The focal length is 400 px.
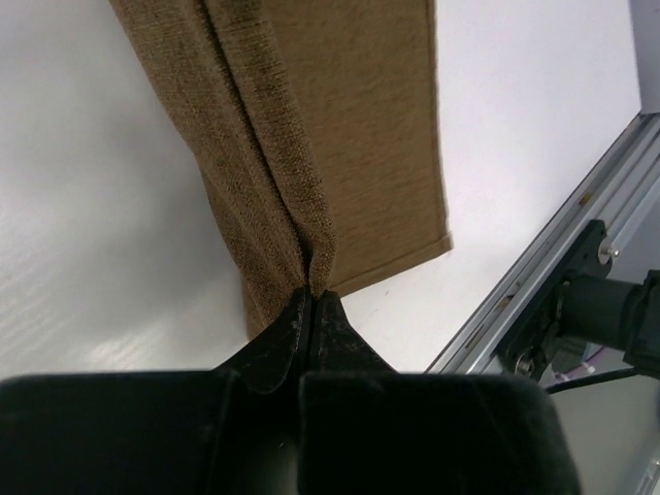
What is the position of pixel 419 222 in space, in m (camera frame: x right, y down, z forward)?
(0.057, -0.021, 0.268)

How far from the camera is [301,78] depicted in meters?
0.200

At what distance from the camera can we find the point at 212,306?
200mm

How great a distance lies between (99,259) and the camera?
0.169 metres

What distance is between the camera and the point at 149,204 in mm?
177

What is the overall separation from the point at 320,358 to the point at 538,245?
1.154ft

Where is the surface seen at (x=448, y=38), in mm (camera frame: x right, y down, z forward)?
(77, -143, 267)

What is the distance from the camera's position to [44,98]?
151 millimetres

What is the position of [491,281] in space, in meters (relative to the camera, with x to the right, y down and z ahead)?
(0.132, 0.023, 0.335)

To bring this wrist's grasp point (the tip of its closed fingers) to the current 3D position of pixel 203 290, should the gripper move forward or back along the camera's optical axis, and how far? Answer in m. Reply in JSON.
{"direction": "forward", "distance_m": 0.047}

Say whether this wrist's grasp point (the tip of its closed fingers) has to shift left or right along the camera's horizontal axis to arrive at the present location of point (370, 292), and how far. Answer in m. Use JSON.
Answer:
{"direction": "right", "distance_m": 0.030}

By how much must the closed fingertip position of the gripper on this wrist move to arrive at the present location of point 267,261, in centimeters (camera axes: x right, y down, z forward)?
(-2.2, -1.3, 2.4)

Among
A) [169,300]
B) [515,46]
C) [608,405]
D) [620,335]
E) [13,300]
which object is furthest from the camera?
[608,405]

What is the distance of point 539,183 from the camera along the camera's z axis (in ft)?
1.175

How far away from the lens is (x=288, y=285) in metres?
0.170

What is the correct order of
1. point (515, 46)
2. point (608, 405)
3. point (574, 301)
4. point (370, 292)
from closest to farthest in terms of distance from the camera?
point (370, 292) → point (515, 46) → point (574, 301) → point (608, 405)

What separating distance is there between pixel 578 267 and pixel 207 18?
40.4 cm

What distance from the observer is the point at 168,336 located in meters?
0.189

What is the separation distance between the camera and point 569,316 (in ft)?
1.222

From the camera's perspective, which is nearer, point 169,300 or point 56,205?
point 56,205

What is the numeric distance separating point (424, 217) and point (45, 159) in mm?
208

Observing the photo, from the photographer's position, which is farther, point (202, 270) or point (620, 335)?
point (620, 335)

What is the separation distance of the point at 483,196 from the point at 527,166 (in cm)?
6.6

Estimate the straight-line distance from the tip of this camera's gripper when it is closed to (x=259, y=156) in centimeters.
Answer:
5.8

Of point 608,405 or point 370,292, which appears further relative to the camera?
point 608,405

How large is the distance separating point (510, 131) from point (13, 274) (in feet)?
1.092

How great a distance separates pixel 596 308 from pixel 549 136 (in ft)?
0.521
